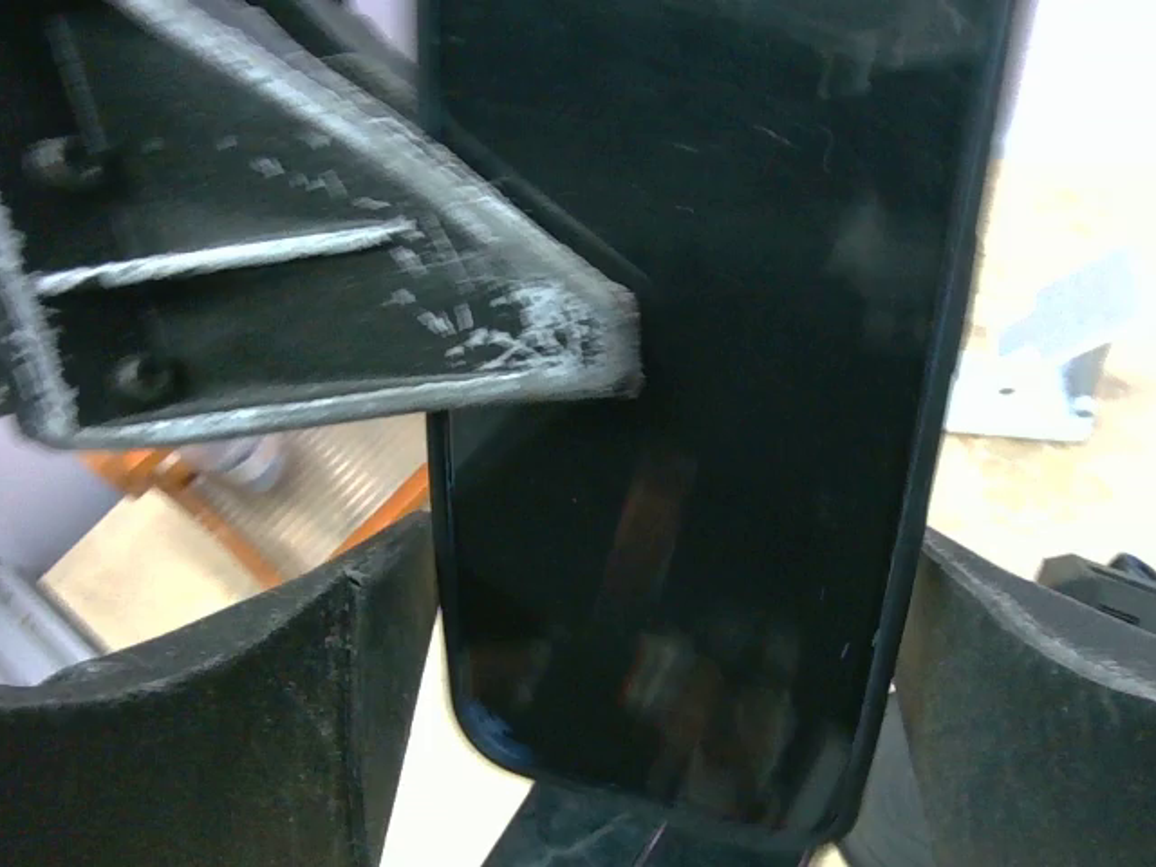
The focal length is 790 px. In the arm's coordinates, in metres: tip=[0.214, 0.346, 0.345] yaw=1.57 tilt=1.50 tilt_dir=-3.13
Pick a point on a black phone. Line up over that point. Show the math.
Black phone: at (737, 143)
Where the gripper would land: (656, 526)
Error right in the picture ≈ 0.022 m
Error up in the picture ≈ 0.012 m
Picture right, in the arm's axes = (cos(yaw), sin(yaw)) = (cos(1.57), sin(1.57)) = (0.001, 1.000)
Picture up, in the arm's axes = (-sin(yaw), cos(yaw)) = (-1.000, 0.001)
Move = error right * picture right + error up * picture up = 0.022 * (0.001, 1.000) + 0.012 * (-1.000, 0.001) = (-0.012, 0.022) m
New position = tip + move = (0.214, 0.346) + (-0.012, 0.022) = (0.202, 0.368) m
Length of the move = sqrt((-0.012)^2 + 0.022^2) = 0.025 m
Lined up before the move (within 0.02 m)? 0.025 >= 0.02, so no
